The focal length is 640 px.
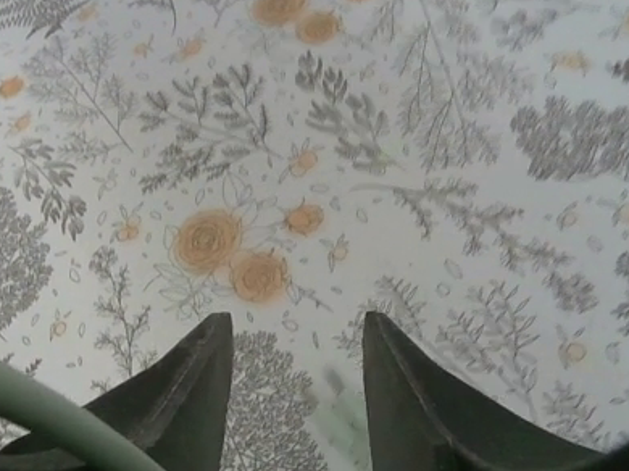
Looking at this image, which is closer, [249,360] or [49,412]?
[49,412]

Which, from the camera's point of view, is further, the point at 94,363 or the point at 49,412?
the point at 94,363

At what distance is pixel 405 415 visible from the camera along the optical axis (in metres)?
0.087

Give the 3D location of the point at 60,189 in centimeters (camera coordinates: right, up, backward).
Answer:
(-16.0, 2.9, -39.6)

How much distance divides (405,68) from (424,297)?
146 mm

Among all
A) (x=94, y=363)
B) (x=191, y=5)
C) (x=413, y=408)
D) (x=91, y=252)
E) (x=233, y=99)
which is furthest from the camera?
(x=191, y=5)

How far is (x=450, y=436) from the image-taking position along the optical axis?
7.7 centimetres

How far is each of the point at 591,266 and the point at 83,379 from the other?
0.827 feet

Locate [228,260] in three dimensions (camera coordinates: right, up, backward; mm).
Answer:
(-46, -13, -335)

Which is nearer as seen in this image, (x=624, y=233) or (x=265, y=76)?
(x=624, y=233)

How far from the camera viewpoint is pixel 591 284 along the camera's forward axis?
10.92 inches

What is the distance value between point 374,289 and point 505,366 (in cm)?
7.0

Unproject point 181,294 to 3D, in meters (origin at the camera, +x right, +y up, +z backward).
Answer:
(-0.070, -0.031, -0.332)

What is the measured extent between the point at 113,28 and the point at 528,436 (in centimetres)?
46.3

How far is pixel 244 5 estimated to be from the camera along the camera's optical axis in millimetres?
438

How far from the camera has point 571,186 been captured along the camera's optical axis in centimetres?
30.4

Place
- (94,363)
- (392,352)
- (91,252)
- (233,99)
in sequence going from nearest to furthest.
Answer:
(392,352) < (94,363) < (91,252) < (233,99)

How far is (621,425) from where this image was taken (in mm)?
247

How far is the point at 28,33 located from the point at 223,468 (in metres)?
0.388

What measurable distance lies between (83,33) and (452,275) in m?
0.344

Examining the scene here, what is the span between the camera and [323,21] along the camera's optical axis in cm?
40.9

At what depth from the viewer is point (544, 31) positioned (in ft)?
1.169

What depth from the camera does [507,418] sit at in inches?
3.35
